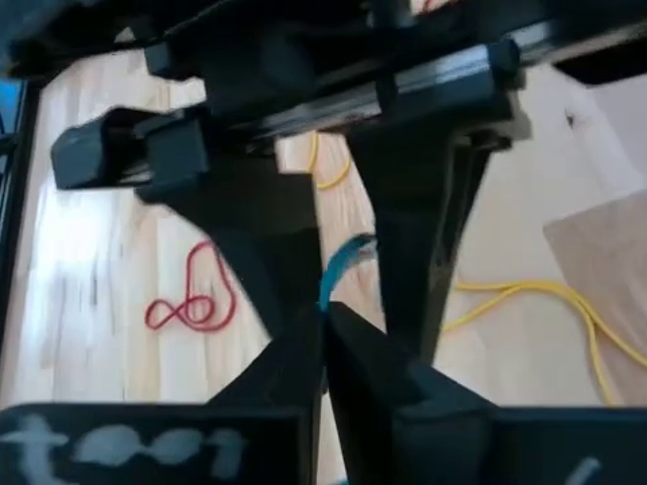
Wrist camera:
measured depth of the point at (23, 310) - 423 mm
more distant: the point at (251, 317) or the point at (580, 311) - the point at (251, 317)
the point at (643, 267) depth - 200 mm
